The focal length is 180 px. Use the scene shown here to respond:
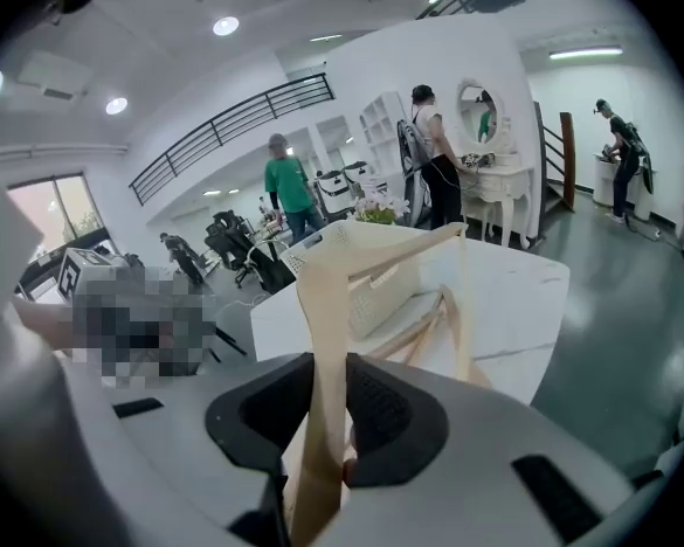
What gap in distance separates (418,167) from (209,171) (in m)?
4.597

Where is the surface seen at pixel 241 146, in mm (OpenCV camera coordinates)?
(-2351, -3006, 3230)

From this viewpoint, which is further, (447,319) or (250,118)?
(250,118)

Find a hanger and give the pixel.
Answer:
(327, 359)

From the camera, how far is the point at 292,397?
81 millimetres

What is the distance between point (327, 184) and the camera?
3.429 meters

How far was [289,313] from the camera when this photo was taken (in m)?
0.532

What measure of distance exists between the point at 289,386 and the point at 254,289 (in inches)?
110.00

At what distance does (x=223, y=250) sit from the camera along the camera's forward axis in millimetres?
2455

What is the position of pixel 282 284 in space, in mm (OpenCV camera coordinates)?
(-483, 92, 1380)

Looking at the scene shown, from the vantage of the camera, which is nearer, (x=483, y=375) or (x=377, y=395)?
(x=377, y=395)

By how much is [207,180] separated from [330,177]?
10.344ft

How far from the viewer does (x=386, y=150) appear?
8.536 ft

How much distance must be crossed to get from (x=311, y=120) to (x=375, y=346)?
4919mm

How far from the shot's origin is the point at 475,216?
5.167 ft

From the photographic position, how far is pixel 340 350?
110 millimetres

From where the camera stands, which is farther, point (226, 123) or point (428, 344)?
point (226, 123)

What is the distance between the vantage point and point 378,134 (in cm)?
249.9
